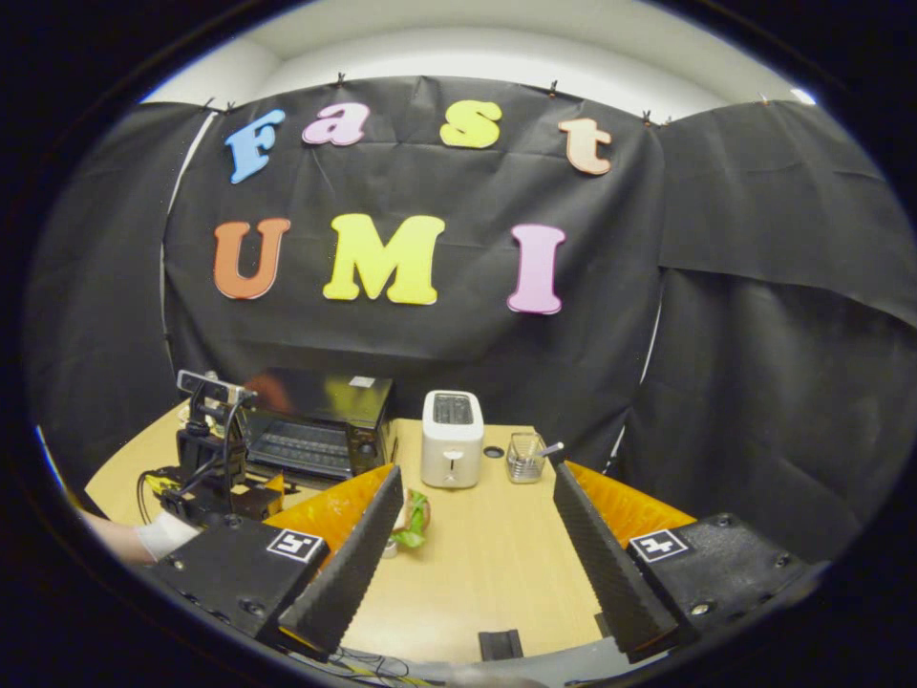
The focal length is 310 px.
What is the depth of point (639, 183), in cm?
83.1
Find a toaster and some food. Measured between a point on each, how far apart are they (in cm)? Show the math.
Toaster: at (451, 438), depth ≈ 56.3 cm
Food: at (412, 516), depth ≈ 41.7 cm
Offset in the image plane ≈ 12.4 cm
Depth offset = 56.3 - 41.7 = 14.6 cm
Straight-line distance = √(offset in the image plane² + depth offset²) = √(12.4² + 14.6²) = 19.2 cm
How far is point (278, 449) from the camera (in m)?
0.57
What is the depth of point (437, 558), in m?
0.41
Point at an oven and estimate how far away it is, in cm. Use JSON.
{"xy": [322, 420], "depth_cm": 49.0}
